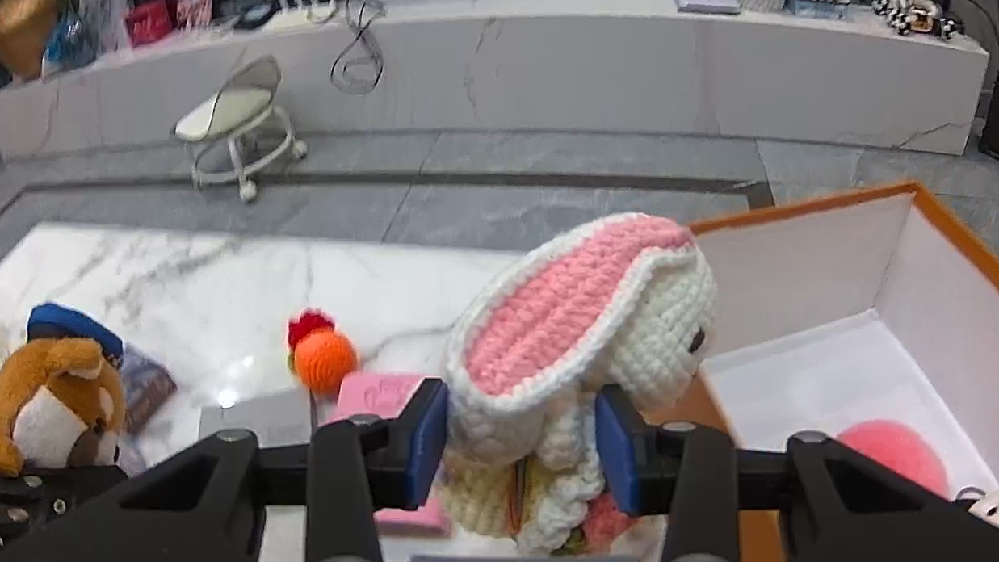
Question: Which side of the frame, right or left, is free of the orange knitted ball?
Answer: right

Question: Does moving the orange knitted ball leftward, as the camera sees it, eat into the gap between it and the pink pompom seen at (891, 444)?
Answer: no

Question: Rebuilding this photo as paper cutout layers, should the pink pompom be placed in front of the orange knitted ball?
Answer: yes

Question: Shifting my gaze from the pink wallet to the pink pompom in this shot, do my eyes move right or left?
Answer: right

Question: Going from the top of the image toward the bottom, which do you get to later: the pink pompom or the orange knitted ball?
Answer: the pink pompom

